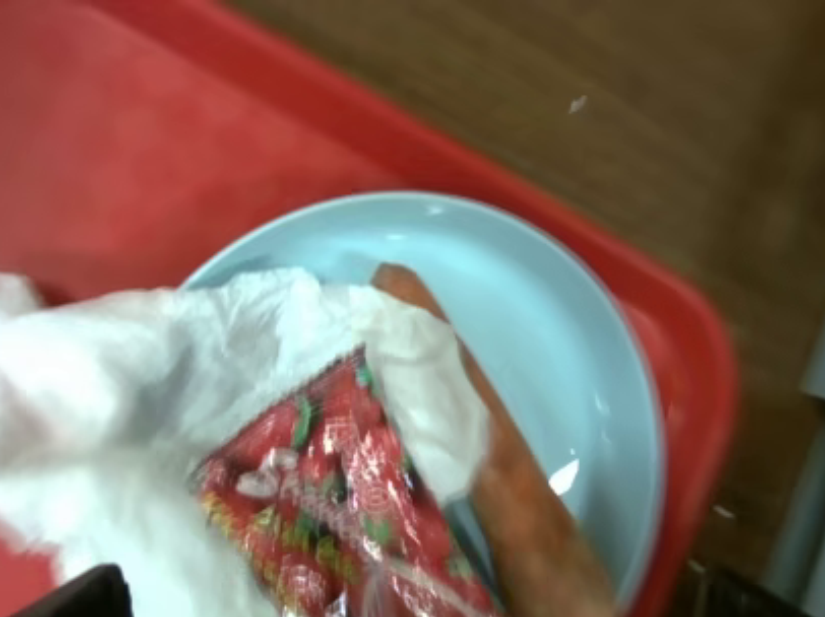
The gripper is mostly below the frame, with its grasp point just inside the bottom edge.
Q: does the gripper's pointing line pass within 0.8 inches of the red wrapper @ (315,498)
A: No.
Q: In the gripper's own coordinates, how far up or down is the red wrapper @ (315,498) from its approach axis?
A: Down by 1.5 inches.
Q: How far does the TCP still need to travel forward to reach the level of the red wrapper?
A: 2.9 inches.
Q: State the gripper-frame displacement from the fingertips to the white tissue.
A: Left by 2.8 inches, then up by 0.0 inches, then forward by 2.5 inches.
